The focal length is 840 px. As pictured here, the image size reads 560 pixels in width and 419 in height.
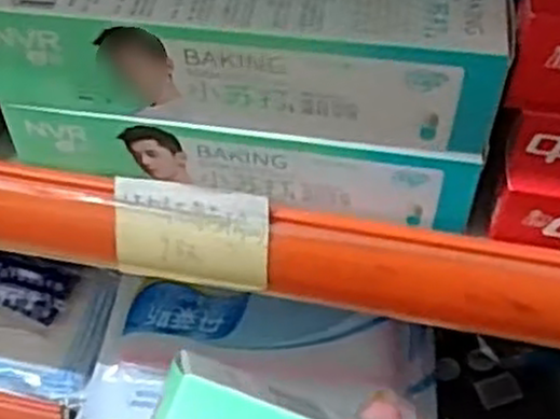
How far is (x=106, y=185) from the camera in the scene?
0.374 metres

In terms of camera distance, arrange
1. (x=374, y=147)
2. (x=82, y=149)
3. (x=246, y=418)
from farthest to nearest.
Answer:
(x=82, y=149), (x=374, y=147), (x=246, y=418)

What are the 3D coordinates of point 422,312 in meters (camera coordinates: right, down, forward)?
(0.062, 0.045, 0.386)

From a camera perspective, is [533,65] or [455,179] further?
[455,179]

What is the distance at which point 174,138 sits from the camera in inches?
14.03

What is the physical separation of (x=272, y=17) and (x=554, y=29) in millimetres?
96

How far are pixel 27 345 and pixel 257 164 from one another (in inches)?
14.19

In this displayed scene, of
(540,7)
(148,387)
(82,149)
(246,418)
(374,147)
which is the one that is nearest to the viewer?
(246,418)

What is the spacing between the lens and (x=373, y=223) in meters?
0.373

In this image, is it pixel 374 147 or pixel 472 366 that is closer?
pixel 374 147

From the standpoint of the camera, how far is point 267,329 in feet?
1.955

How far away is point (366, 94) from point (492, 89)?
0.045 m

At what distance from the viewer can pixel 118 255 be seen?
38.9cm

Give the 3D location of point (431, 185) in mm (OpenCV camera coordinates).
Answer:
(61, -10, 350)

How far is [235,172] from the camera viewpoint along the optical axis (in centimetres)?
36.5

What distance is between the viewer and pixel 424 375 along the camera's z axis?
23.56 inches

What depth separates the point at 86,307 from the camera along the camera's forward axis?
639 millimetres

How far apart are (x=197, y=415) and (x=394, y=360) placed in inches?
15.77

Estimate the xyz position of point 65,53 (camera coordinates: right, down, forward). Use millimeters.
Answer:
(-85, -62, 322)

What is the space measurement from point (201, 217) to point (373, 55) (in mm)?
116

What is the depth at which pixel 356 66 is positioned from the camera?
1.009 feet

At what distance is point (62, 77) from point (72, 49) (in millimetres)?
20

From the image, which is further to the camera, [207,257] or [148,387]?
[148,387]
